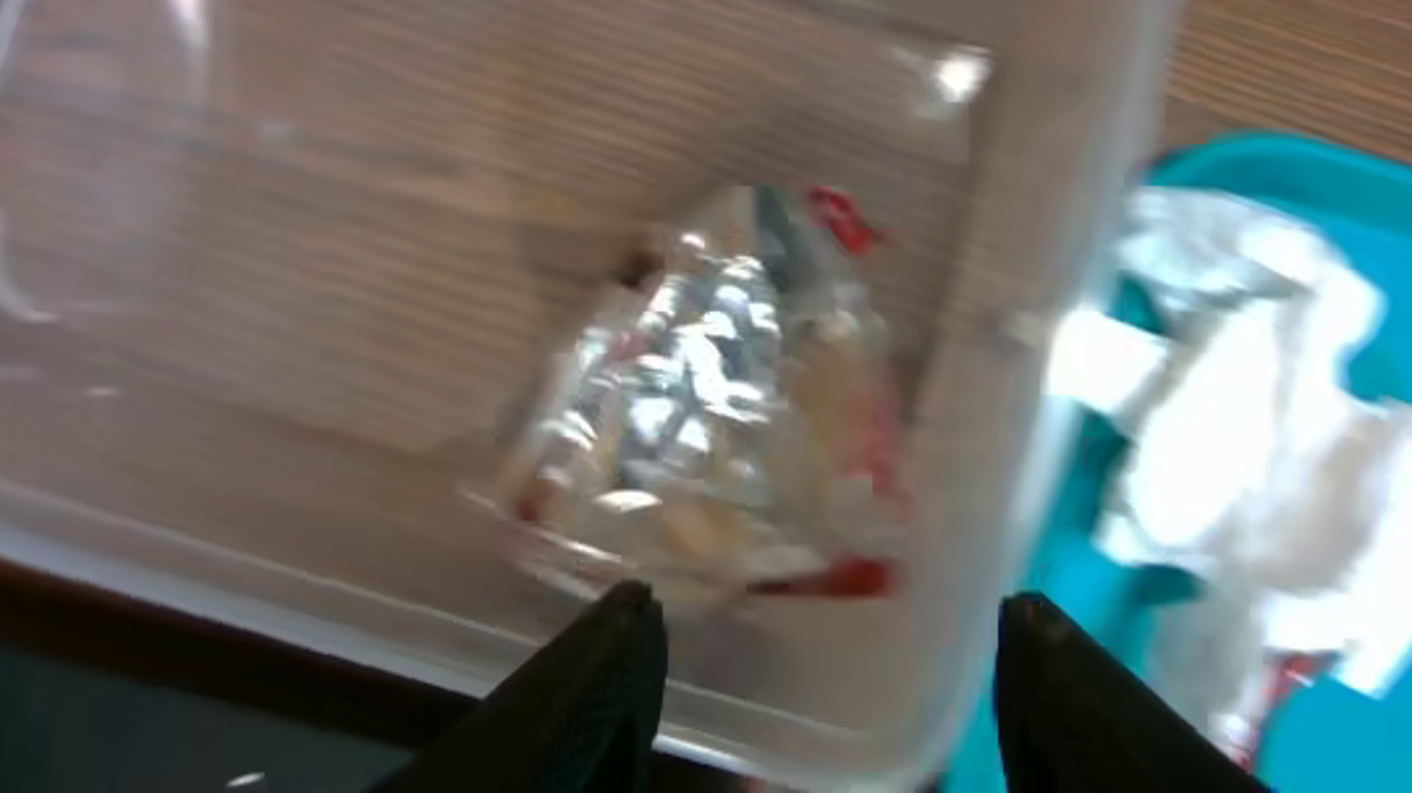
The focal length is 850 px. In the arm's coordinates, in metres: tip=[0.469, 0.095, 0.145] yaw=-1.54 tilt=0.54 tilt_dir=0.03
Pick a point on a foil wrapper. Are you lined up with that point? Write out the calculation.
Foil wrapper: at (692, 480)
Where the gripper would land: (829, 491)
Gap right in the image ≈ -0.035 m
Gap up in the image ≈ 0.004 m
Image right, in the arm's axes = (cos(yaw), sin(yaw)) = (cos(-1.54), sin(-1.54)) = (0.031, -1.000)
Image up, in the arm's axes = (-sin(yaw), cos(yaw)) = (1.000, 0.031)
Move = gap right × image right + gap up × image up = -0.035 × (0.031, -1.000) + 0.004 × (1.000, 0.031) = (0.003, 0.035) m
New position = tip + move = (0.469, 0.095) + (0.003, 0.035) = (0.472, 0.130) m
Distance to move = √(0.003² + 0.035²) = 0.035 m
Lined up (within 0.02 m)? 0.035 ≥ 0.02, so no
